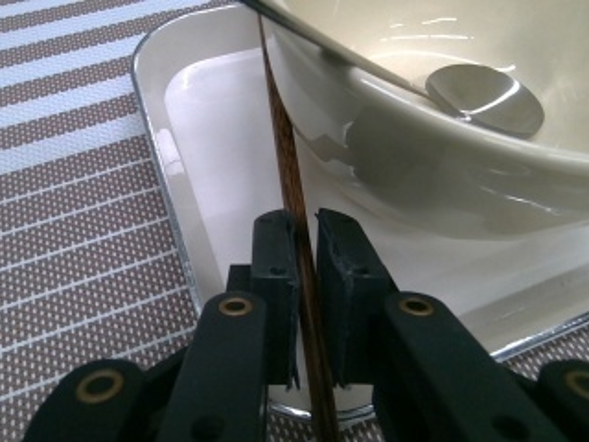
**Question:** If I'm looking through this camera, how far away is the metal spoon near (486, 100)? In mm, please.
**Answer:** 140

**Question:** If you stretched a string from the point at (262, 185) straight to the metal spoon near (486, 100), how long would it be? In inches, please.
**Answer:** 3.2

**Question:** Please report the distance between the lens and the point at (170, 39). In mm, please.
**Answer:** 151

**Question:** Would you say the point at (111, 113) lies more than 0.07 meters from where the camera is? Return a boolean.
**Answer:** true

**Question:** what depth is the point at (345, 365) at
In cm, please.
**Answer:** 7.7

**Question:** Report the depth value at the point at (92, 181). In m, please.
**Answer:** 0.133

